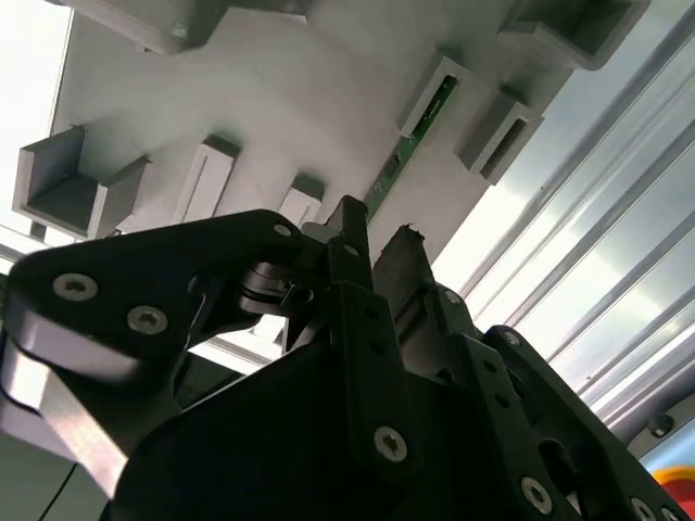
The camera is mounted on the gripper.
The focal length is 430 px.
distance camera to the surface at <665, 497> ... 8.3 centimetres
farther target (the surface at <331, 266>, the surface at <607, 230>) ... The surface at <607, 230>
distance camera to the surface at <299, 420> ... 6.9 centimetres
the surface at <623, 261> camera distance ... 24.6 centimetres
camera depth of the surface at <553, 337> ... 27.6 centimetres
